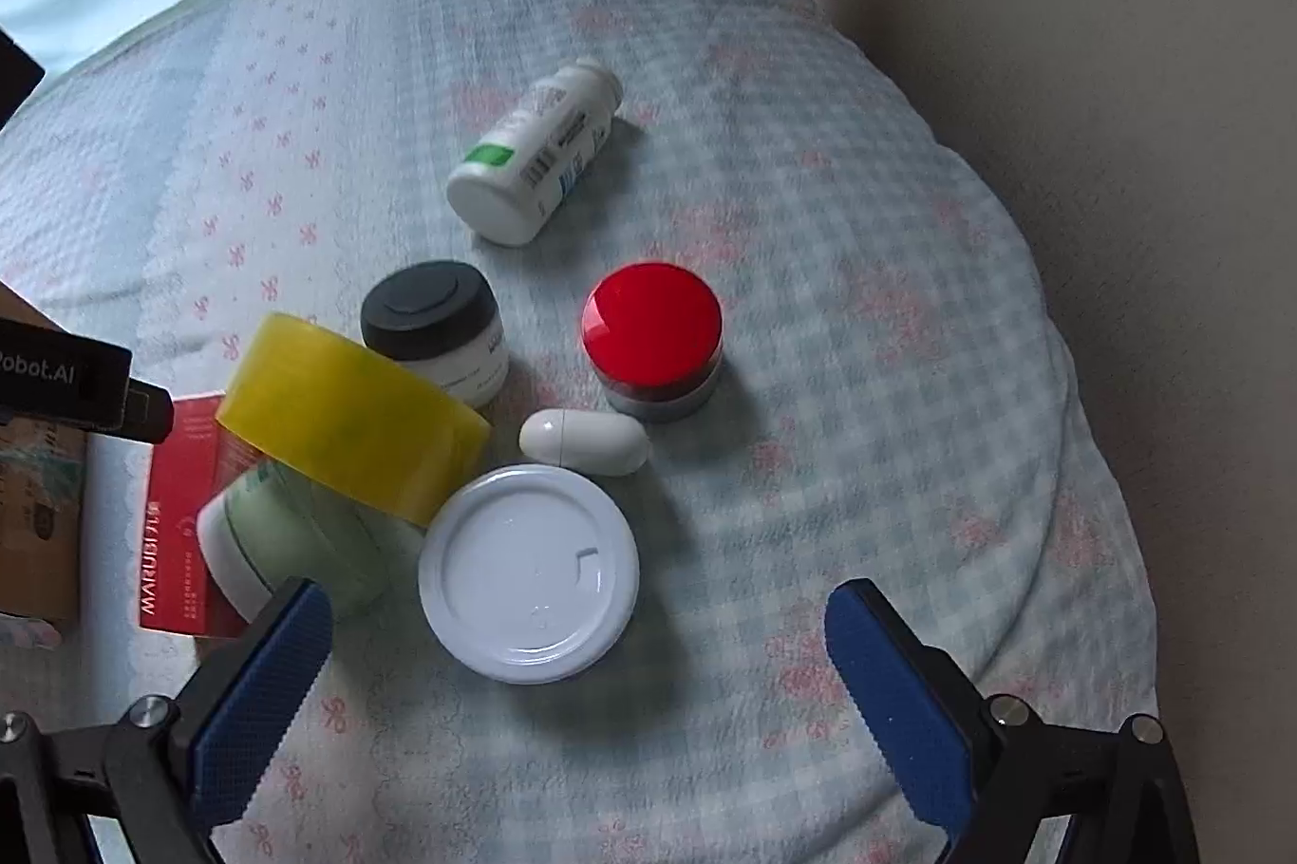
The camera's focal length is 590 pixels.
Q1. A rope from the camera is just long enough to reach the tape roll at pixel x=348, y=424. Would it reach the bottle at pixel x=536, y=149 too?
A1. no

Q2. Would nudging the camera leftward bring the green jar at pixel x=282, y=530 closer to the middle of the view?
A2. yes

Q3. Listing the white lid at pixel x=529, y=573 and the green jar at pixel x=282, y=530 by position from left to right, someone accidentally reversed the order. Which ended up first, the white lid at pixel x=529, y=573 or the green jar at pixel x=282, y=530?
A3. the white lid

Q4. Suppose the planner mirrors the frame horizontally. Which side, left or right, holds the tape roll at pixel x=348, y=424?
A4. right

